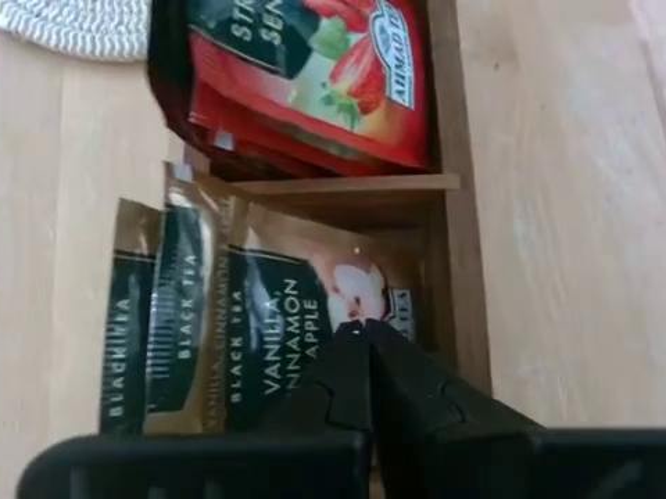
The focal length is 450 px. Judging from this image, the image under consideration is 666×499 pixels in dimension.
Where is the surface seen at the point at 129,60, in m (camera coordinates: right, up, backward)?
(-0.085, 0.079, -0.183)

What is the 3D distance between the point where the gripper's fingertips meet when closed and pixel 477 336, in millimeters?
31

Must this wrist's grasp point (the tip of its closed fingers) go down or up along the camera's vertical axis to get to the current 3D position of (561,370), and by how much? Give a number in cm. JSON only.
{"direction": "down", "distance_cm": 2.1}

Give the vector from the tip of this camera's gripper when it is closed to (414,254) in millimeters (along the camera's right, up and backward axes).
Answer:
(17, 19, -23)

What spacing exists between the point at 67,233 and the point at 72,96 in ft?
0.195

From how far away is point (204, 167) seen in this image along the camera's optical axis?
10.9cm

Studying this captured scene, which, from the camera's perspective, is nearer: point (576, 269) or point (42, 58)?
point (576, 269)

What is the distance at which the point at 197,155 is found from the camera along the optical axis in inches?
4.21

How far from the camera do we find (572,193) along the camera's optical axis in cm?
16.6

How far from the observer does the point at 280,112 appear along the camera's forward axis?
0.098m

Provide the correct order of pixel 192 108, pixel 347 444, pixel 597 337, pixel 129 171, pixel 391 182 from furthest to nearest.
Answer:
pixel 129 171 > pixel 597 337 > pixel 391 182 > pixel 192 108 > pixel 347 444

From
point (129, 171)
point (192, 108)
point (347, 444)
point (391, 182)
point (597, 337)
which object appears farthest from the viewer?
point (129, 171)

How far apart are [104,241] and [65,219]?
0.76 inches

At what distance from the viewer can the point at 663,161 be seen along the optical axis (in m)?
0.167

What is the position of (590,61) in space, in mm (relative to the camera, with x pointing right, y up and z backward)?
(100, 73, -177)

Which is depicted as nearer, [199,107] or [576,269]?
[199,107]

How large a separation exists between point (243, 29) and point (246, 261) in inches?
1.95

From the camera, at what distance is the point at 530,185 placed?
0.167m

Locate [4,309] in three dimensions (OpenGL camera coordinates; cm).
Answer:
(-12.5, -2.3, -16.5)

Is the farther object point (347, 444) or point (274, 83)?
point (274, 83)

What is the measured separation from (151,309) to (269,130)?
4.6cm

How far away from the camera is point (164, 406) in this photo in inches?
3.42

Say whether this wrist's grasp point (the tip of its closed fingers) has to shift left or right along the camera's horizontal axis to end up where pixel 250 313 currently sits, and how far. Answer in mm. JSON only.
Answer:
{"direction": "left", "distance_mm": 25}

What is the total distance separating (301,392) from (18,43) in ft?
0.693

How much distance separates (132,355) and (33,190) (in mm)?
125

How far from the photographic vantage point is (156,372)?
3.45 inches

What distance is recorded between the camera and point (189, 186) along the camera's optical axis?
0.326ft
